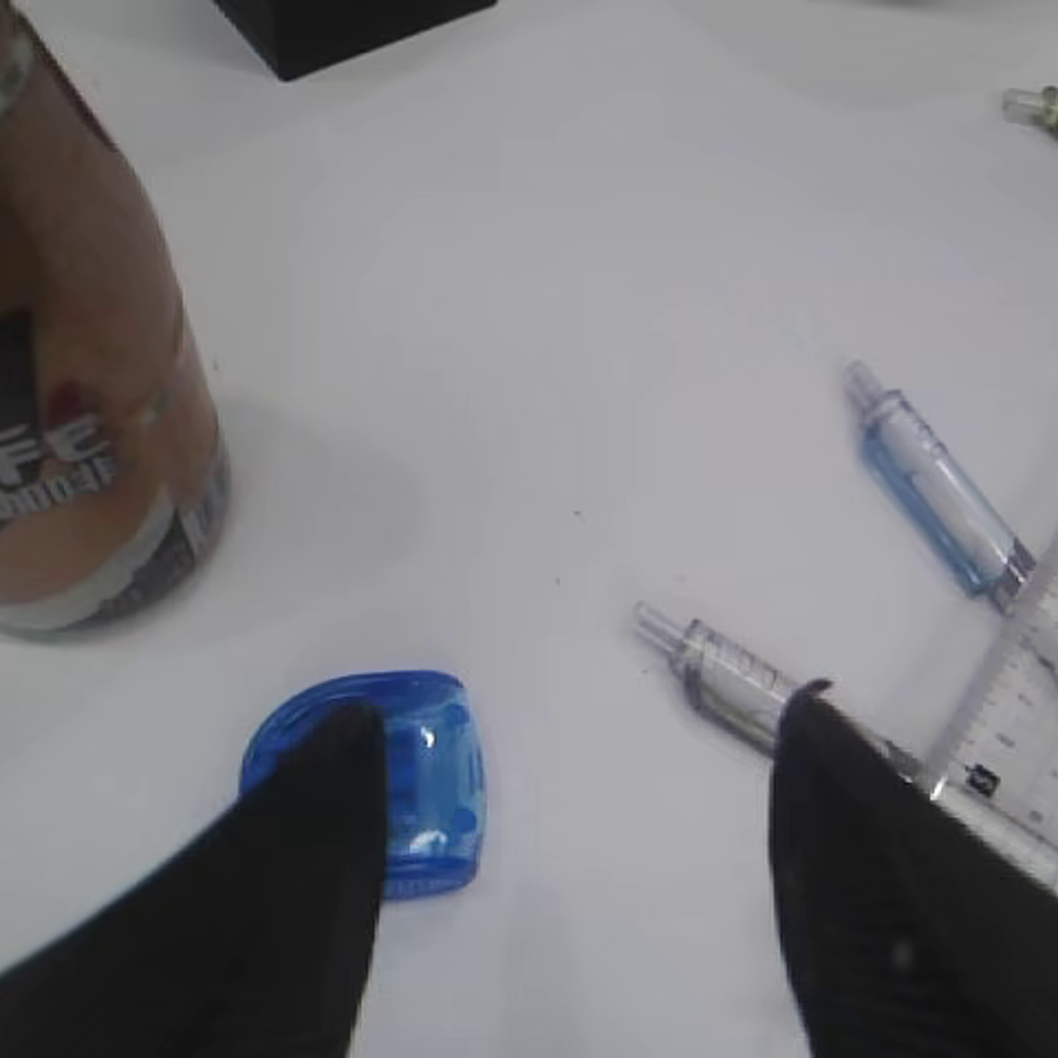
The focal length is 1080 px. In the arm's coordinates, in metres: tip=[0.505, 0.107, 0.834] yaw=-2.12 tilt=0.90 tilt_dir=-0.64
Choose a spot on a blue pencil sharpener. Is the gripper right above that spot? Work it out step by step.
Blue pencil sharpener: pixel (435, 750)
Going straight down, the gripper lands at: (521, 908)
Error right in the image ≈ -0.017 m
Error up in the image ≈ 0.022 m
Image right, in the arm's axes = (cos(yaw), sin(yaw)) = (cos(-2.12), sin(-2.12)) = (-0.522, -0.853)
Image up, in the arm's axes = (-sin(yaw), cos(yaw)) = (0.853, -0.522)
Move = error right * image right + error up * image up = -0.017 * (-0.522, -0.853) + 0.022 * (0.853, -0.522) = (0.028, 0.003) m
Goal = tip + move = (0.505, 0.107) + (0.028, 0.003) = (0.533, 0.110) m
Distance to move = sqrt(0.028^2 + 0.003^2) = 0.028 m
Lined up (within 0.02 m)? 0.028 >= 0.02, so no
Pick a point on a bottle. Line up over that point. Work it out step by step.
Bottle: pixel (42, 457)
Going straight down, the gripper lands at: (521, 908)
Error right in the image ≈ -0.075 m
Error up in the image ≈ 0.050 m
Image right, in the arm's axes = (cos(yaw), sin(yaw)) = (cos(-2.12), sin(-2.12)) = (-0.522, -0.853)
Image up, in the arm's axes = (-sin(yaw), cos(yaw)) = (0.853, -0.522)
Move = error right * image right + error up * image up = -0.075 * (-0.522, -0.853) + 0.050 * (0.853, -0.522) = (0.082, 0.038) m
Goal = tip + move = (0.505, 0.107) + (0.082, 0.038) = (0.587, 0.145) m
Distance to move = sqrt(0.082^2 + 0.038^2) = 0.090 m
Lined up already (within 0.02 m)? 0.090 >= 0.02, so no
